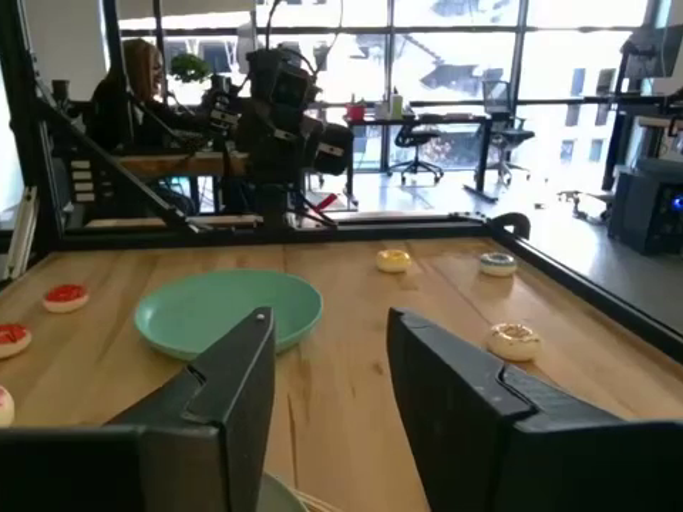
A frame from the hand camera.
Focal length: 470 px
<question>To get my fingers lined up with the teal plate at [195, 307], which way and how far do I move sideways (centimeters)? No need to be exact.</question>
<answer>left by 13 centimetres</answer>
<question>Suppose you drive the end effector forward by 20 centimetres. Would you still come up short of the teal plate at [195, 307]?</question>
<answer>yes</answer>
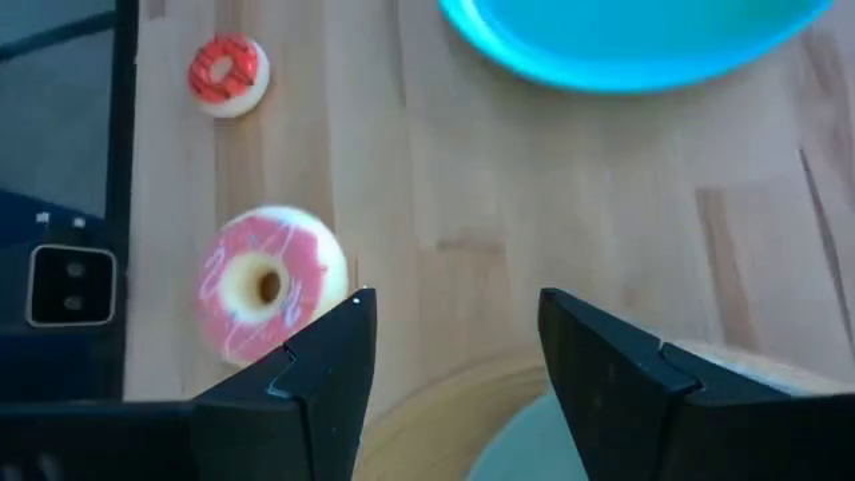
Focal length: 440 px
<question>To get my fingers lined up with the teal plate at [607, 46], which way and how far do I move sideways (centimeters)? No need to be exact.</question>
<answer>right by 8 centimetres</answer>
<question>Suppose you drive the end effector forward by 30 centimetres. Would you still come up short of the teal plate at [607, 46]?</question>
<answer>no</answer>
